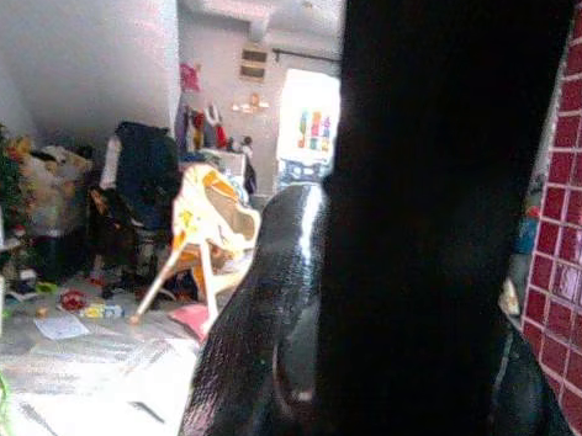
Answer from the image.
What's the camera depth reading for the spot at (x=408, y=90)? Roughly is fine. 6cm
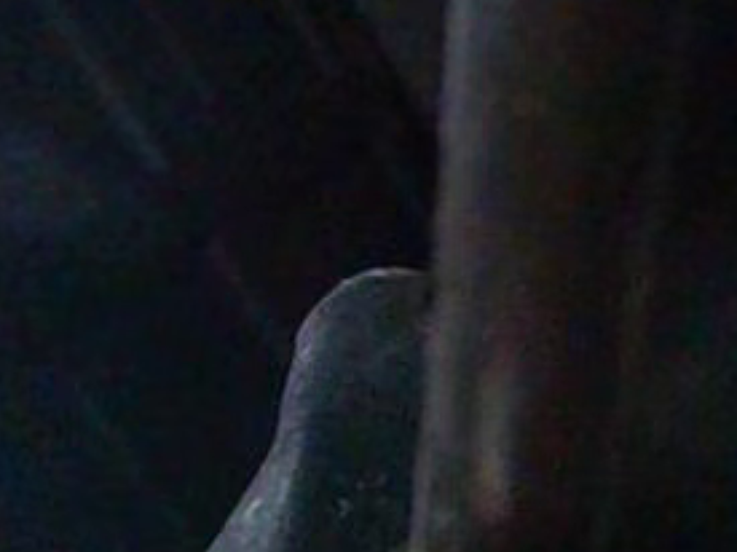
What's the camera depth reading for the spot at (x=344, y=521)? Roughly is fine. 7cm
